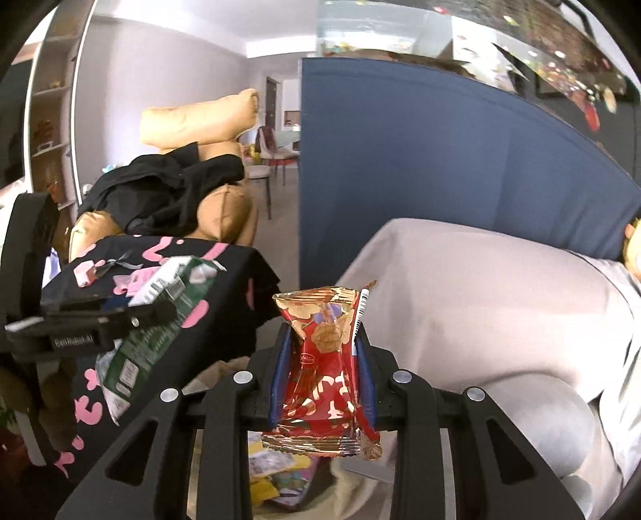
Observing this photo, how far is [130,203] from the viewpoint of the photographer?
24.05 inches

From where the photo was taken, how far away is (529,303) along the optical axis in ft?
0.57

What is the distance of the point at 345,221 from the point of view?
42.7 centimetres

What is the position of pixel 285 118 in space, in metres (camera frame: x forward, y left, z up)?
(5.116, 0.860, 3.629)

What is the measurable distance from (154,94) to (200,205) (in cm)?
257.2

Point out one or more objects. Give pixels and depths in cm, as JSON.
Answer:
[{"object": "trash bag", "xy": [280, 476], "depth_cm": 19.2}]

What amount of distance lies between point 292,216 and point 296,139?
80.3 cm

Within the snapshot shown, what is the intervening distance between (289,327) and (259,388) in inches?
1.65

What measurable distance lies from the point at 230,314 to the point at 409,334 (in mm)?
337

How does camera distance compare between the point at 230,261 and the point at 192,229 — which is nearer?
the point at 230,261

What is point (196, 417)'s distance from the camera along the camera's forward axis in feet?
0.20

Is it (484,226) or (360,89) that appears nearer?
(360,89)

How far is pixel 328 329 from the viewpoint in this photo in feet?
0.36

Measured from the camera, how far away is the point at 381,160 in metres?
0.36

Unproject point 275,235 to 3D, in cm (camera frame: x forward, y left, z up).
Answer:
(203.5, 37.9, 28.5)

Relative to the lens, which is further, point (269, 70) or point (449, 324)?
point (269, 70)

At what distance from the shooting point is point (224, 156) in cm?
65.3

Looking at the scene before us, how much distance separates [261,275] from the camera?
0.59 meters
